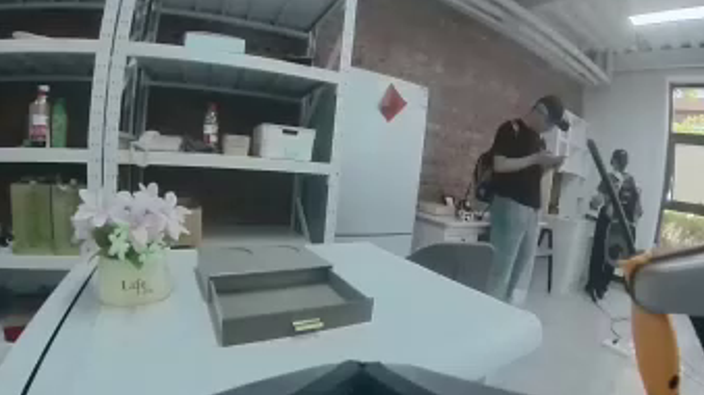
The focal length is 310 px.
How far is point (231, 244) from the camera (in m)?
1.428
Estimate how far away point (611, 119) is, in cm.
341.5
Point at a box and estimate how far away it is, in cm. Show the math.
Position in the image: (273, 142)
Opposite edges: (254, 139), (312, 145)
Apparent size = sqrt((312 - 254)^2 + (145 - 139)^2) = 58 px
True size: about 25.6 cm
Depth = focal length * true size / apparent size = 310 * 25.6 / 58 = 136.8 cm
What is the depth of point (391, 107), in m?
1.576
